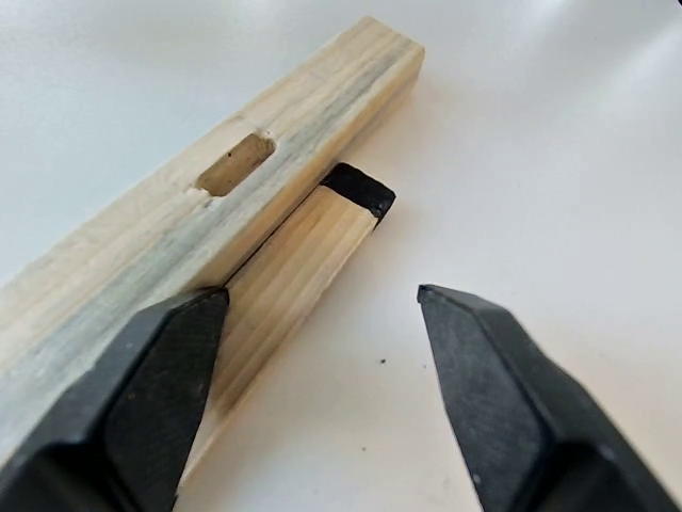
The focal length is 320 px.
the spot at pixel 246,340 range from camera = 9.8 centimetres
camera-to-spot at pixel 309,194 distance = 12.5 centimetres
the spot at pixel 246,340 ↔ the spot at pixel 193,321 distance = 2.3 centimetres
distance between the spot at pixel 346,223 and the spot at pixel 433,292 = 4.4 centimetres
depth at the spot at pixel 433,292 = 9.2 centimetres
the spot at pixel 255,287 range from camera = 10.6 centimetres
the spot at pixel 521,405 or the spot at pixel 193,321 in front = The spot at pixel 521,405
